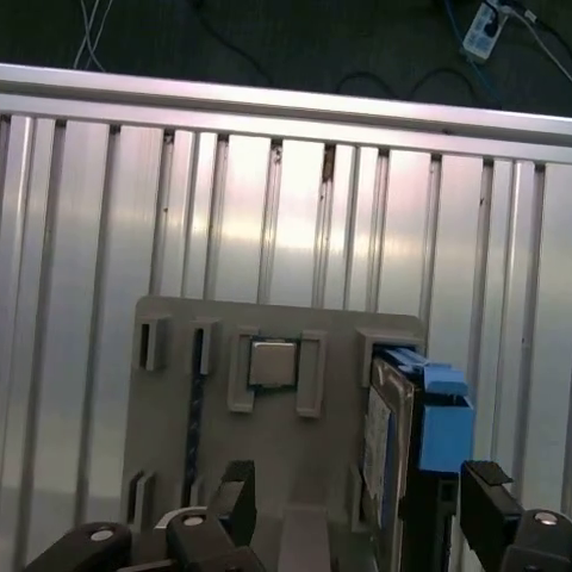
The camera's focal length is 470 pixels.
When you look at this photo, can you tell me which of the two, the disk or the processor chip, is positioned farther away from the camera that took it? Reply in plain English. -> The processor chip is farther.
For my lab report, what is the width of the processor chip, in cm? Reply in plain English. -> The processor chip: about 3.1 centimeters.
